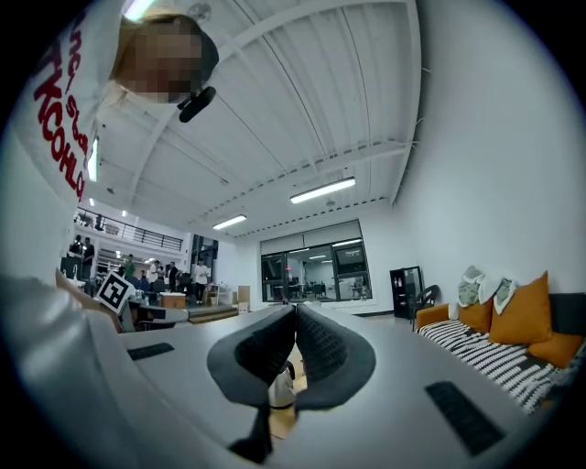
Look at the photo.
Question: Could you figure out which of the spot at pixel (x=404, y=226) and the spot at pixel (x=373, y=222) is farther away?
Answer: the spot at pixel (x=373, y=222)

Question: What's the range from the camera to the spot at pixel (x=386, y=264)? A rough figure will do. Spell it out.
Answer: two hundred ninety-five centimetres

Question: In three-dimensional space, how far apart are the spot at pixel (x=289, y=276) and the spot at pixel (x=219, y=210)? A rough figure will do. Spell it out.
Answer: two hundred eighty-seven centimetres

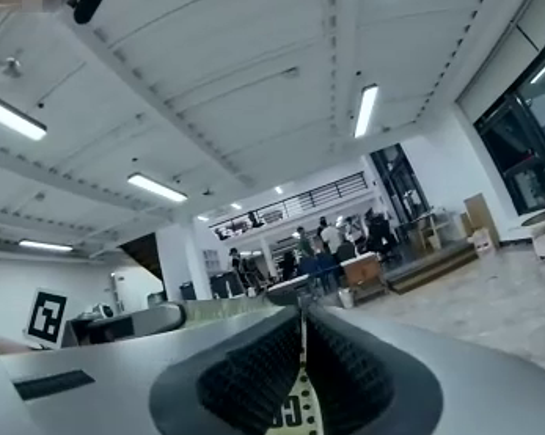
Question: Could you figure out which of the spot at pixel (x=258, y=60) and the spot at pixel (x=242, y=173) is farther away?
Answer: the spot at pixel (x=242, y=173)

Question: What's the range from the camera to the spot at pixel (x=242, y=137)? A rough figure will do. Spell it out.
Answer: three hundred twenty-one centimetres

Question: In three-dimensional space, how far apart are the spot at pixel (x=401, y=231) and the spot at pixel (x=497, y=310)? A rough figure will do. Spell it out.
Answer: three hundred fifty-four centimetres

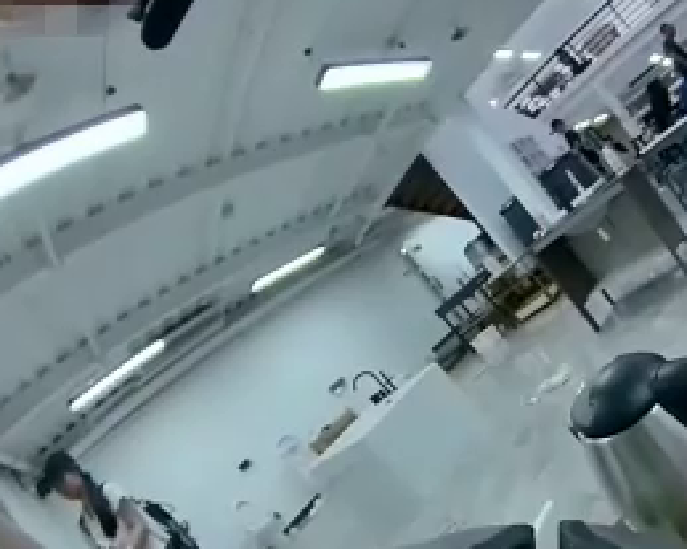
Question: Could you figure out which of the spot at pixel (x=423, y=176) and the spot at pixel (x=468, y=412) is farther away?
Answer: the spot at pixel (x=423, y=176)

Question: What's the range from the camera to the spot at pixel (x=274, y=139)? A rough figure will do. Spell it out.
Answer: three hundred eighty-two centimetres

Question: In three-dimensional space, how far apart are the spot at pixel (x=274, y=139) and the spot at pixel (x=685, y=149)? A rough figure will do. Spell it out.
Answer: three hundred eighty-two centimetres

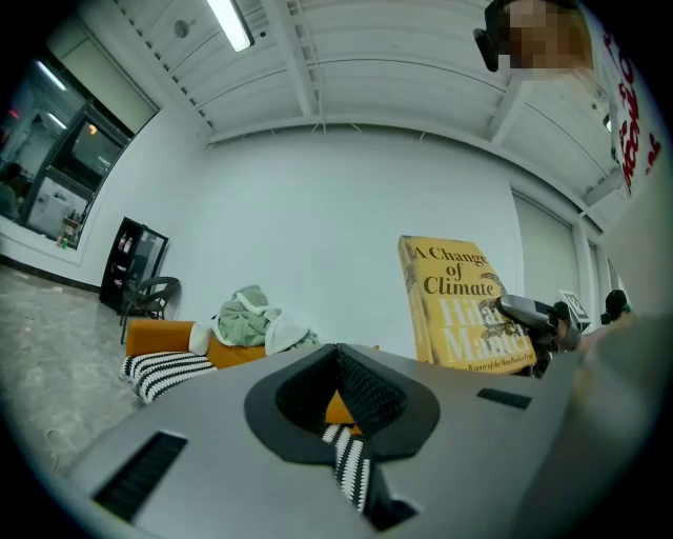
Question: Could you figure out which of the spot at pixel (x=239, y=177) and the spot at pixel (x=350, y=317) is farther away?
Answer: the spot at pixel (x=239, y=177)

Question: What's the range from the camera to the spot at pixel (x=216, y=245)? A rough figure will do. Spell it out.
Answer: one hundred twenty-six centimetres

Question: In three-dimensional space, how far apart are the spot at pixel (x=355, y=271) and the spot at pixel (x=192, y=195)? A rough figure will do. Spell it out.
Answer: two hundred thirty centimetres

